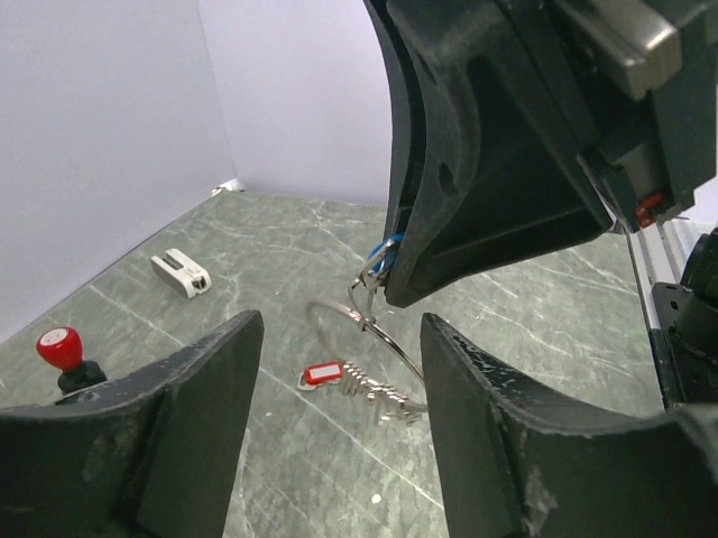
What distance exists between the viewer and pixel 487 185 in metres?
0.122

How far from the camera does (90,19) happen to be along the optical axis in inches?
22.68

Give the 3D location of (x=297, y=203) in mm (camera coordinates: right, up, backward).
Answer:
(-108, 123, -789)

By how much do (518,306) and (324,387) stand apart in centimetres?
25.1

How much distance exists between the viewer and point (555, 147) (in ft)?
0.302

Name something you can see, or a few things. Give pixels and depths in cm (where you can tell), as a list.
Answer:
- thin silvery keyring [371,331]
- red-headed key [323,374]: 44.8 cm

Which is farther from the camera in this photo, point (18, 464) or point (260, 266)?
point (260, 266)

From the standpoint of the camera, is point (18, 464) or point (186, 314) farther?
point (186, 314)

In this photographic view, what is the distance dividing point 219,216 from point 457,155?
0.727 metres

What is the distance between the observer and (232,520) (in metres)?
0.338

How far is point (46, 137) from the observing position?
556 mm

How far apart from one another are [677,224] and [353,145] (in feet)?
1.708

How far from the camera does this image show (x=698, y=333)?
1.369ft

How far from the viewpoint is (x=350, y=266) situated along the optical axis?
0.615 meters

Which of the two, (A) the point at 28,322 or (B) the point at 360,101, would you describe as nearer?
(A) the point at 28,322

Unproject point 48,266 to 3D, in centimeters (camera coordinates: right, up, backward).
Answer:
(-42.2, 0.8, -59.3)

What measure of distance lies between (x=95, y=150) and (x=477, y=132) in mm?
686

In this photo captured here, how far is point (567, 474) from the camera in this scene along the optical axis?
0.051 meters
